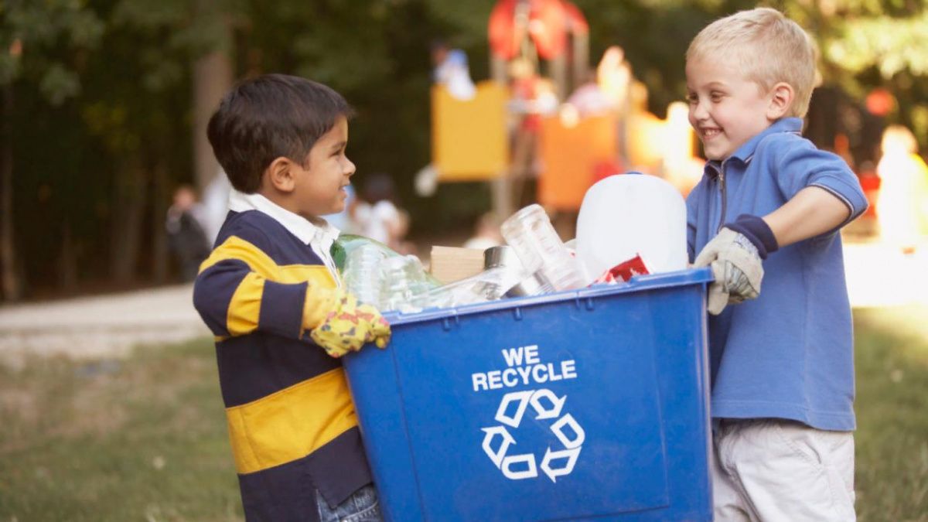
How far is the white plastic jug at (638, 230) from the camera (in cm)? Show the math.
Edges: (575, 226), (687, 226)
Real size ~ 22.9 cm
Size in pixels = 687 - 575 = 112 px
Focal length ~ 1140 px
Depth = focal length * real size / size in pixels = 1140 * 22.9 / 112 = 233.1 cm
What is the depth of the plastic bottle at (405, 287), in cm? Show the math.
Edges: (408, 254), (408, 312)
Real size ~ 12.2 cm
Size in pixels = 312 - 254 = 58 px
Depth = focal length * real size / size in pixels = 1140 * 12.2 / 58 = 239.8 cm
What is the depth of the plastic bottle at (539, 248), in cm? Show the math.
Edges: (516, 212), (570, 290)
Real size ~ 19.2 cm
Size in pixels = sqrt((570 - 516)**2 + (290 - 212)**2) = 95 px
Depth = focal length * real size / size in pixels = 1140 * 19.2 / 95 = 230.4 cm
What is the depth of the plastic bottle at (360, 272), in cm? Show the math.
Edges: (369, 242), (366, 303)
Real size ~ 13.1 cm
Size in pixels = sqrt((369 - 366)**2 + (303 - 242)**2) = 61 px
Depth = focal length * real size / size in pixels = 1140 * 13.1 / 61 = 244.8 cm
